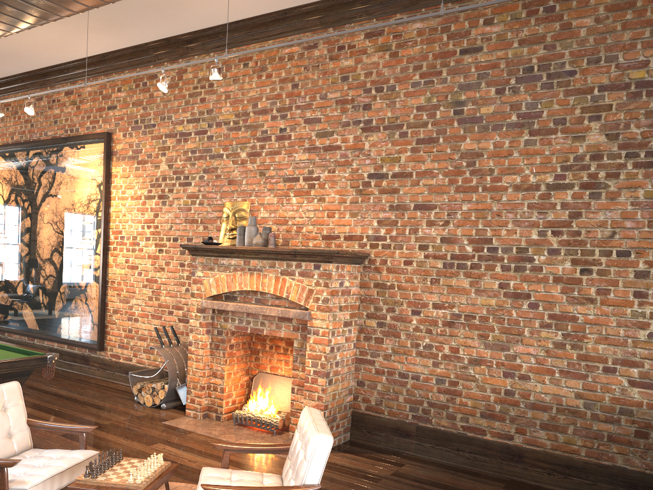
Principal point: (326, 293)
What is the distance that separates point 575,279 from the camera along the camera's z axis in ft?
15.1

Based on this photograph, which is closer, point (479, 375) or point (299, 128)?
point (479, 375)

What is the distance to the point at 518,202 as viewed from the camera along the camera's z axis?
4.85 m

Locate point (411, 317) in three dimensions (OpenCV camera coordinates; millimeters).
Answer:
(811, 229, 5387)

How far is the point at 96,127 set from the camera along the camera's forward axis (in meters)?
7.90

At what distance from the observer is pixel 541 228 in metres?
4.75

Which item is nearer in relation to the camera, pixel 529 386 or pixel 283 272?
pixel 529 386

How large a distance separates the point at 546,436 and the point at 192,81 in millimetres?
5570

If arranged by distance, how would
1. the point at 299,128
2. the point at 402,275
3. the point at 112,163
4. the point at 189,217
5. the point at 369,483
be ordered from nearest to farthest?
the point at 369,483 → the point at 402,275 → the point at 299,128 → the point at 189,217 → the point at 112,163

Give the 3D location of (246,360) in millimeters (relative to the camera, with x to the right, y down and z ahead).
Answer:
(-902, 760, 6372)

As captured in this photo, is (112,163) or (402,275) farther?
(112,163)

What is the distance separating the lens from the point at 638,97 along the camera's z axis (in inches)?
171

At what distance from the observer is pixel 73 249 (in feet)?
26.7

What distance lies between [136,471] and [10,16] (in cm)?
395

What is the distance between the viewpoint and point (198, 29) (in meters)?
6.54

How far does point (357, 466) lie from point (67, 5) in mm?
4468

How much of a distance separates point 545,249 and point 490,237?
480mm

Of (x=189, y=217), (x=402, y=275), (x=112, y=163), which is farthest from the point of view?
(x=112, y=163)

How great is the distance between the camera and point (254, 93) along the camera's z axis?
6378 mm

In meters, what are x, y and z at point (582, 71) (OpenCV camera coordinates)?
(2.07, -1.79, 4.56)

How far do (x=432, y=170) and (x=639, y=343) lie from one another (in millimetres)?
2276

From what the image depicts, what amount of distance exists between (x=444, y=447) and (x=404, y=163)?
106 inches

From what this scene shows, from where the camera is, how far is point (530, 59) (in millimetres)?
4777
